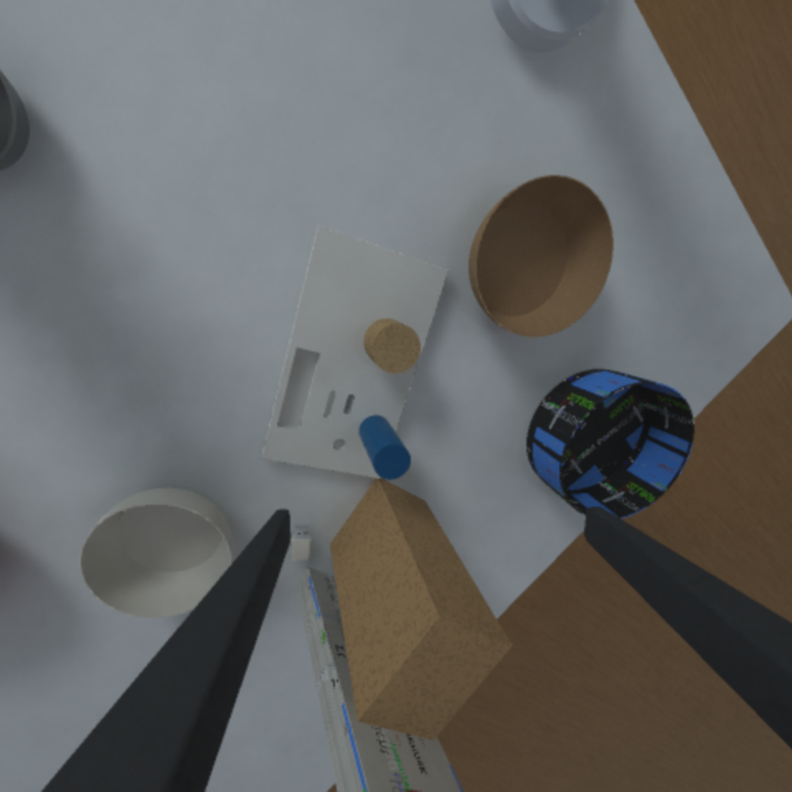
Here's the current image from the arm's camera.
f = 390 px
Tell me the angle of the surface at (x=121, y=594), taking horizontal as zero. 84 degrees
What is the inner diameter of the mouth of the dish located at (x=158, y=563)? 4 inches
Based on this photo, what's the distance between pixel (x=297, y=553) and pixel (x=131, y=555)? 6 inches
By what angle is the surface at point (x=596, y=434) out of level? 0 degrees
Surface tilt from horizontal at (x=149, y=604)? 85 degrees
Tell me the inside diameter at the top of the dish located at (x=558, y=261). 5 inches
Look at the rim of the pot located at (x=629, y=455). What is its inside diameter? 5 inches
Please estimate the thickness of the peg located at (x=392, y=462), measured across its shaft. 1 inch
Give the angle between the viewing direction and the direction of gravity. 24 degrees
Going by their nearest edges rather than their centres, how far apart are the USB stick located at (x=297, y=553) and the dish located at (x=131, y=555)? 2 inches
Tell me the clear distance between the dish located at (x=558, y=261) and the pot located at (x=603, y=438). 3 inches
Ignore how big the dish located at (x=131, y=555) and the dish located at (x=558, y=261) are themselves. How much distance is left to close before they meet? 11 inches
